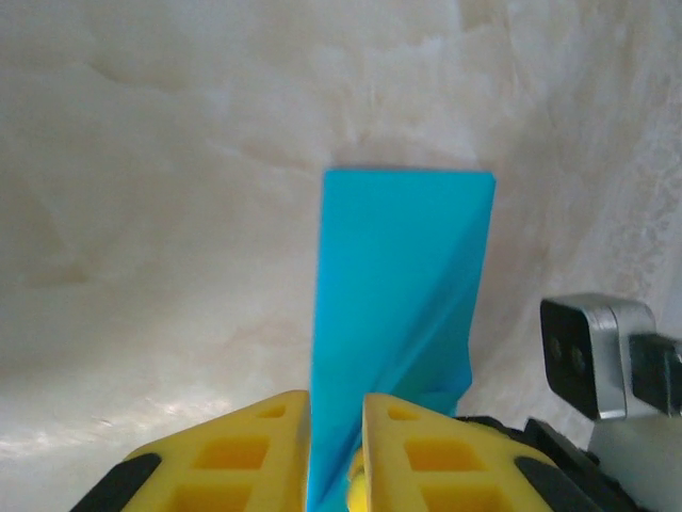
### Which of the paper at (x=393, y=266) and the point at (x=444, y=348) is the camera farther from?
the point at (x=444, y=348)

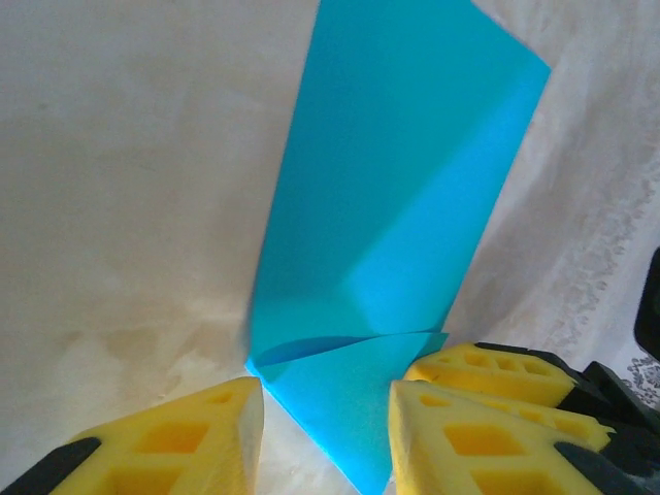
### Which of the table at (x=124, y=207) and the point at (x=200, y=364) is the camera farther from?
the point at (x=200, y=364)

